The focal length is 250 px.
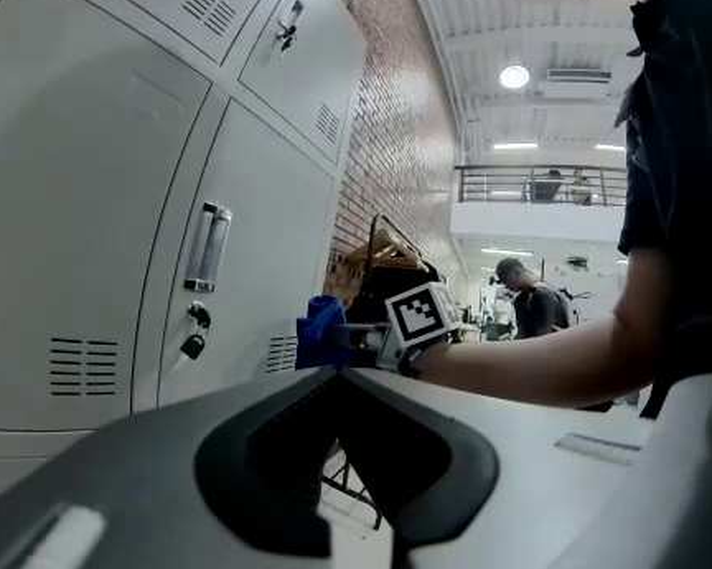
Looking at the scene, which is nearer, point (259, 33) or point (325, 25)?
point (259, 33)

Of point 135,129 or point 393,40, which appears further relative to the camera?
point 393,40

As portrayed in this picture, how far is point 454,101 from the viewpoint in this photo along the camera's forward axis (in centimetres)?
383.9

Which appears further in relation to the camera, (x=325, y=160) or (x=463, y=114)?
(x=463, y=114)

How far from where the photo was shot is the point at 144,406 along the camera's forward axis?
217 millimetres

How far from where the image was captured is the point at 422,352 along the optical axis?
30.9 cm

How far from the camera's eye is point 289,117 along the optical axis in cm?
33.8

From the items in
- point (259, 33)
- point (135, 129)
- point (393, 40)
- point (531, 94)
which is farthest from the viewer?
point (531, 94)

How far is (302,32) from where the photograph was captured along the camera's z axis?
12.38 inches

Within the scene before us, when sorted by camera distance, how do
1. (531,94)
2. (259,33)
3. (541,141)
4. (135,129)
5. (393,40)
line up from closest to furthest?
1. (135,129)
2. (259,33)
3. (393,40)
4. (531,94)
5. (541,141)

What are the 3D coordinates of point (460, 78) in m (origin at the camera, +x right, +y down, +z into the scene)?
(2.003, -3.671, 3.466)

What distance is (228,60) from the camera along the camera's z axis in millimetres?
222

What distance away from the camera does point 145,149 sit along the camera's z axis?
0.580 feet

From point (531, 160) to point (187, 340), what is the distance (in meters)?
5.96

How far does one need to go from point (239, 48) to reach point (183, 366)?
43.1cm

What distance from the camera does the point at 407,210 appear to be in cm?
230.3

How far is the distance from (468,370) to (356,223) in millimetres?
1293

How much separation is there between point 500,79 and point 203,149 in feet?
17.55

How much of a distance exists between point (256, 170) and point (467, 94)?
17.471 ft

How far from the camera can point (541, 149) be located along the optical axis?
13.112ft

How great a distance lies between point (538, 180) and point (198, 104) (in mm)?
5433

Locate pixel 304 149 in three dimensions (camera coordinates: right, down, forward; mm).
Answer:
(-88, -233, 383)

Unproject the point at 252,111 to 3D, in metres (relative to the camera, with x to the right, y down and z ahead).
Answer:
(-0.142, -0.240, 0.278)
